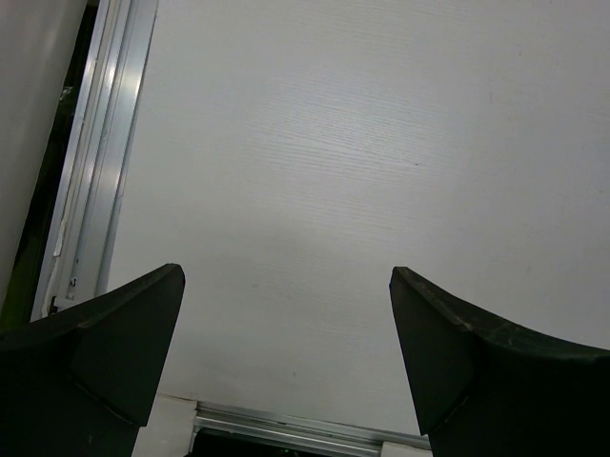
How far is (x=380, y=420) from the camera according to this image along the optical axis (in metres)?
0.409

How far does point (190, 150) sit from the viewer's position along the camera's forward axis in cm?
39.5

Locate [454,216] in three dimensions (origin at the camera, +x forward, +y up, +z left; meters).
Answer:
(0.409, 0.017, -0.171)

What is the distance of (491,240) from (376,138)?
0.170 metres

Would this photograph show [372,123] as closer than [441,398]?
No

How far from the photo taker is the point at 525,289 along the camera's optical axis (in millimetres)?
414

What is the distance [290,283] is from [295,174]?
11.6 centimetres

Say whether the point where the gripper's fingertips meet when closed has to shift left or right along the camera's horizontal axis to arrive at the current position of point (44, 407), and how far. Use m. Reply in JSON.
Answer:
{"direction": "left", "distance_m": 0.044}

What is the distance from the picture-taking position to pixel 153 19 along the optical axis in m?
0.394

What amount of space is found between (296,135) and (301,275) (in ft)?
0.492

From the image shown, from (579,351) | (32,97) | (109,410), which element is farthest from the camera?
(32,97)

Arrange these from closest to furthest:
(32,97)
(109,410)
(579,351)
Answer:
1. (579,351)
2. (109,410)
3. (32,97)

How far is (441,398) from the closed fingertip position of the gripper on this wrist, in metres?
0.073

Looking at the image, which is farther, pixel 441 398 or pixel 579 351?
pixel 441 398

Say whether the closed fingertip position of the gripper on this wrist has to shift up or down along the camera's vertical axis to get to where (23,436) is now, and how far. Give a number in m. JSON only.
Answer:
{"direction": "down", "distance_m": 0.022}

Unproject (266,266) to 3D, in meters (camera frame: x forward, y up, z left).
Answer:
(0.401, -0.036, 0.033)

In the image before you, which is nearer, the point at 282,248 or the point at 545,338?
the point at 545,338

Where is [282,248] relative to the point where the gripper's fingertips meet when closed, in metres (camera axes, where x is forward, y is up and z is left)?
(0.252, -0.001, 0.011)

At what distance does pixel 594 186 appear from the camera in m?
0.415

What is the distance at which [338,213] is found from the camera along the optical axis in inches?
15.87

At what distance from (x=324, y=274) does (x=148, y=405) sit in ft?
0.966

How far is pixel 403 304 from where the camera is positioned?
131 mm

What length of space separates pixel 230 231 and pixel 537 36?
40.0 cm

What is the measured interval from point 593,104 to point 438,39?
0.619 feet

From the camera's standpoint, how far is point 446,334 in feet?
0.306

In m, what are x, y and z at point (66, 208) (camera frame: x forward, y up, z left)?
(0.417, 0.026, 0.260)

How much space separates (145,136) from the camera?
0.393 metres
